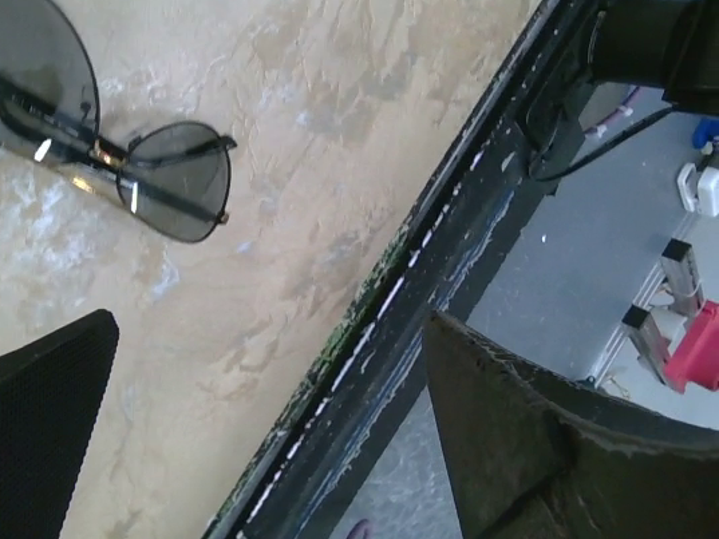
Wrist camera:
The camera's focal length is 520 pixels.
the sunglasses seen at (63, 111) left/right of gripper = left
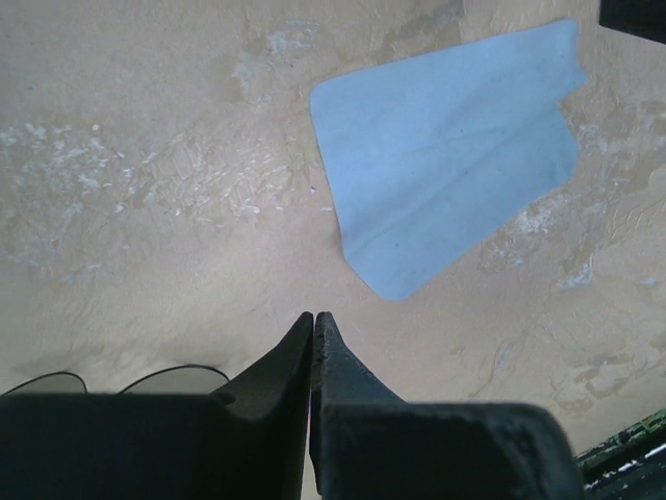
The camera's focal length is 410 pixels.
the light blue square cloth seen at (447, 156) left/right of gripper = right
